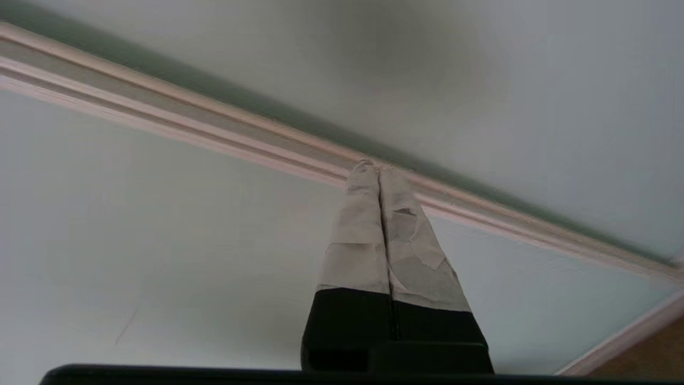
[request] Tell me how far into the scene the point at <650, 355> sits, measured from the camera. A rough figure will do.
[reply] about 672 millimetres
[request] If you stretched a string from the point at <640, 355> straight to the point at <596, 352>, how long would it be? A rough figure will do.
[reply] about 89 millimetres
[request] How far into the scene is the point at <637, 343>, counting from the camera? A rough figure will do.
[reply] about 677 millimetres
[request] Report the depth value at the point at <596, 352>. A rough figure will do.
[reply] about 682 millimetres
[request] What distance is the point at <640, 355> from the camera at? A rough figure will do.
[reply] about 683 millimetres
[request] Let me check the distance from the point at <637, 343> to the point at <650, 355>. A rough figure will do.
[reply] about 31 millimetres
